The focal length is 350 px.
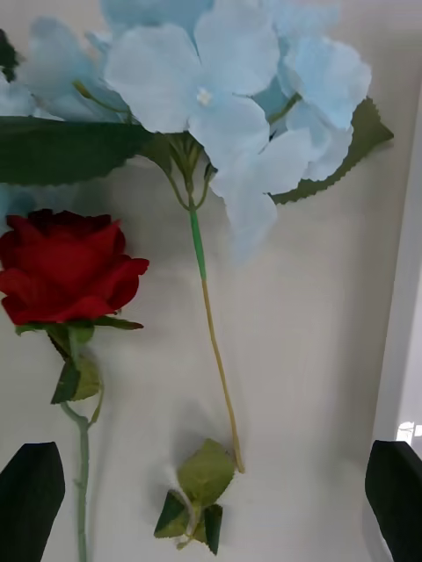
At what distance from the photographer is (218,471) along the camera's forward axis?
25.7cm

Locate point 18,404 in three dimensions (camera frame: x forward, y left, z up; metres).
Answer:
(0.267, 0.147, -0.096)

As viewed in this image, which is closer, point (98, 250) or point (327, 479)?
point (98, 250)

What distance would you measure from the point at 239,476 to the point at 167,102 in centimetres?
25.9

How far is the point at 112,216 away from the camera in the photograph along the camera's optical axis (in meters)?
0.235

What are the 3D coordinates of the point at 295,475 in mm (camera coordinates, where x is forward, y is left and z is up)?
(261, -68, -147)

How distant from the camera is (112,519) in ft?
0.920

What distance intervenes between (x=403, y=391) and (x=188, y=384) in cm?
15.0

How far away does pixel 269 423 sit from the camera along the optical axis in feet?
0.834

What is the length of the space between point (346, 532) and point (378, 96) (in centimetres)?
31.5

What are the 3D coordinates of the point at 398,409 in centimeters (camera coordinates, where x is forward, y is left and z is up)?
(23.9, -13.4, -8.9)

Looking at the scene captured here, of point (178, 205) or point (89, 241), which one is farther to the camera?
point (178, 205)

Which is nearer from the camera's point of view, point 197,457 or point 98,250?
point 98,250

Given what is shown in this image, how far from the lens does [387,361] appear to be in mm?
235

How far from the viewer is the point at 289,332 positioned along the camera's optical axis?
0.240m

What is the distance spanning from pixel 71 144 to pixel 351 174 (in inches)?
6.51

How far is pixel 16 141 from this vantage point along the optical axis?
148 millimetres

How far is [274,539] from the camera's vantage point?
0.273 m

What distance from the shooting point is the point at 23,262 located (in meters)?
0.183

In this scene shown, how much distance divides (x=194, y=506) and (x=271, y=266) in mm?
193

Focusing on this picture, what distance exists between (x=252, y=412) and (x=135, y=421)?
89 mm
